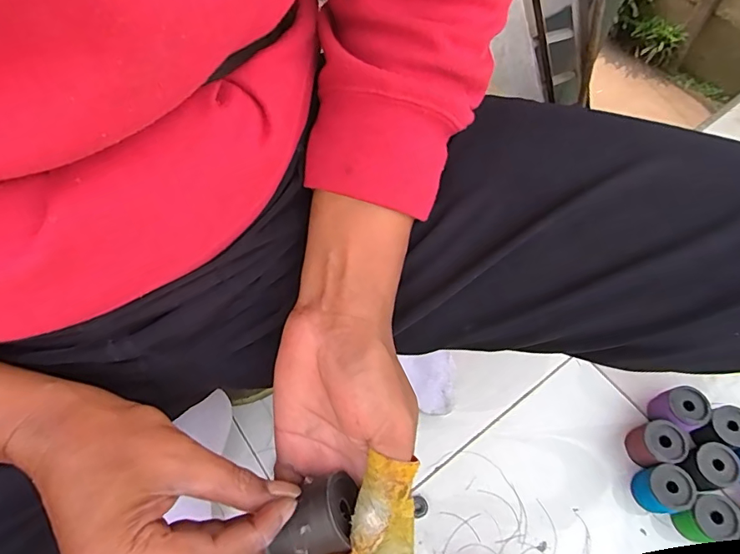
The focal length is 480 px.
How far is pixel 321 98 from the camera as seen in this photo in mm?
303

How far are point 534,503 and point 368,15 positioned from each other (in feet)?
1.68

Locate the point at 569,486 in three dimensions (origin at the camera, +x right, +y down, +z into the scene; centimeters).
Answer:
(22.5, 23.7, 54.1)

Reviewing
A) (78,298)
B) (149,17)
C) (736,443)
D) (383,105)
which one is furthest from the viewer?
(736,443)

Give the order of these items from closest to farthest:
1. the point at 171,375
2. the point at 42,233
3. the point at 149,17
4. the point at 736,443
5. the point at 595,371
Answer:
1. the point at 149,17
2. the point at 42,233
3. the point at 171,375
4. the point at 736,443
5. the point at 595,371

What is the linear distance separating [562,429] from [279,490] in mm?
414

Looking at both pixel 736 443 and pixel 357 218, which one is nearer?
pixel 357 218

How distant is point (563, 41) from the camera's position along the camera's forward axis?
2018 mm

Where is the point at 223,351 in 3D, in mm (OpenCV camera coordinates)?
(-100, 51, 326)

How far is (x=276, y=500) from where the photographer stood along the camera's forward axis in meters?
0.27

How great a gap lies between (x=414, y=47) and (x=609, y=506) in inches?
20.68

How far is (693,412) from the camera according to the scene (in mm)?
528

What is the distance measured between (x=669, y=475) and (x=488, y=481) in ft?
0.61

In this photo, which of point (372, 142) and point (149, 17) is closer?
point (149, 17)

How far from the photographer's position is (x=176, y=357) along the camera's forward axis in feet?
1.02

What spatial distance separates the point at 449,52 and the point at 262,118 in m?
0.11

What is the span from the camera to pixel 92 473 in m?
0.24

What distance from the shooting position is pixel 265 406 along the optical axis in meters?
0.60

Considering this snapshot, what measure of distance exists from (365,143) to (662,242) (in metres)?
0.19

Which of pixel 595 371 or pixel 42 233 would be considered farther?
pixel 595 371

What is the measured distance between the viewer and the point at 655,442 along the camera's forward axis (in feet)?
1.70

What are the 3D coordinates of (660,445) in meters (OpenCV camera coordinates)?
(0.311, 0.180, 0.514)

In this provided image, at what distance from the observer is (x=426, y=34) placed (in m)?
0.27
